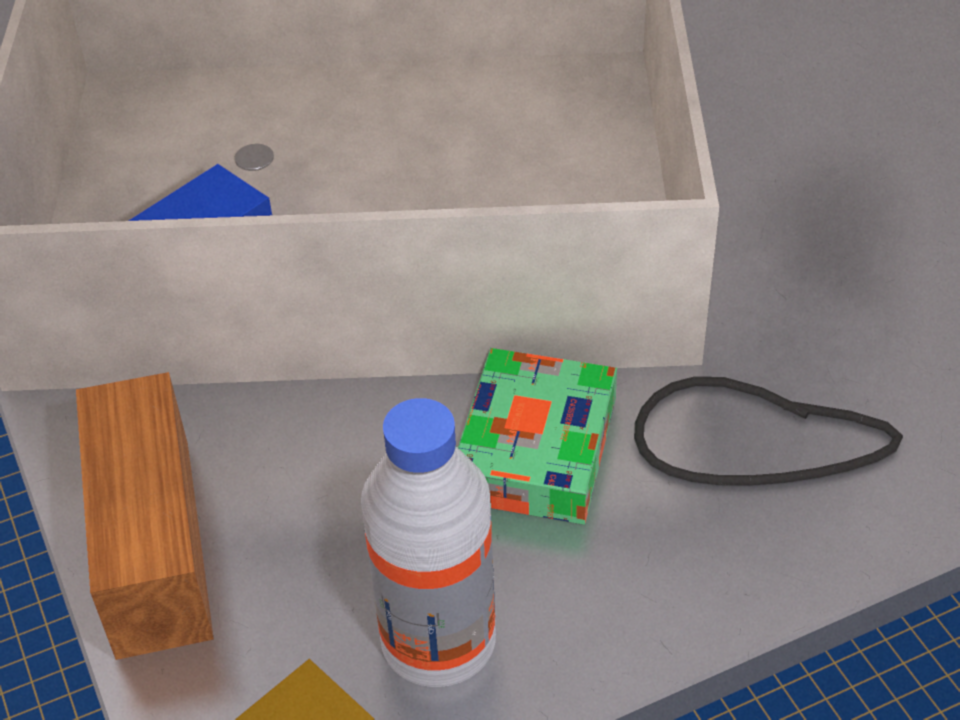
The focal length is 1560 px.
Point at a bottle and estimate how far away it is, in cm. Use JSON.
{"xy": [430, 549], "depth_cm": 67.0}
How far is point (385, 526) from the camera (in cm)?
67.2
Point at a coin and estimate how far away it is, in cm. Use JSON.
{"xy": [254, 157], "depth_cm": 101.8}
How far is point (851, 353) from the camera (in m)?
0.891
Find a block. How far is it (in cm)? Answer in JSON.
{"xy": [141, 517], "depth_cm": 75.4}
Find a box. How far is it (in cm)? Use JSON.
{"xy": [540, 432], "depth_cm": 82.2}
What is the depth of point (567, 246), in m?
0.818
